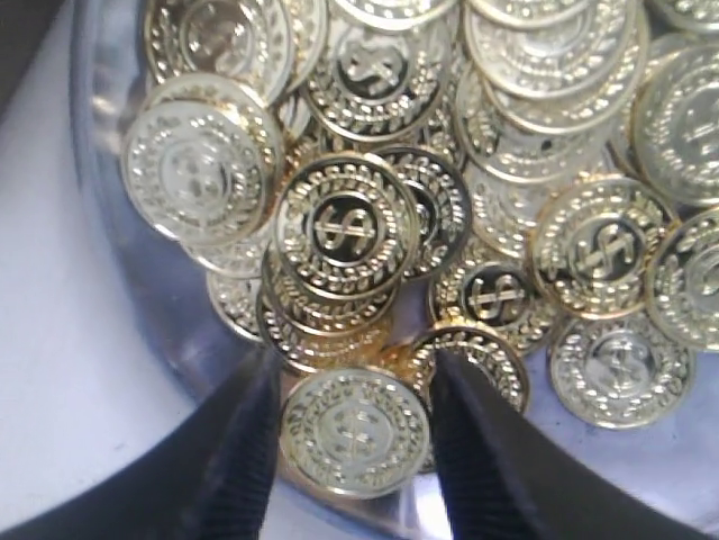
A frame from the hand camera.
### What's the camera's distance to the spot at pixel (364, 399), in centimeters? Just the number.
10.4

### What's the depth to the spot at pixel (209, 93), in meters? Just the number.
0.113

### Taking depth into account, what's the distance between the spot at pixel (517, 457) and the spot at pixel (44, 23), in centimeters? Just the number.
13.2

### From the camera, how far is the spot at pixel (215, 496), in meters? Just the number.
0.068

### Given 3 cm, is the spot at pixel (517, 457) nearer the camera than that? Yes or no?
no

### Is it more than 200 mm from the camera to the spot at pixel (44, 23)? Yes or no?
no

